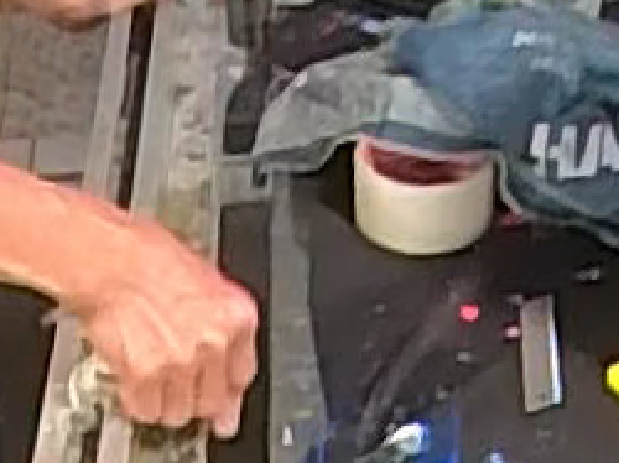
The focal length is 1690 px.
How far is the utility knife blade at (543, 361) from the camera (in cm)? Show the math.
Endpoints: (535, 296), (543, 411)
Real span ≈ 6.4 cm
Span in the image = √((543 − 535)² + (411 − 296)²) = 115 px
Distance from the camera = focal length × real span ÷ span in the image = 1690 × 6.4 ÷ 115 = 94.1 cm
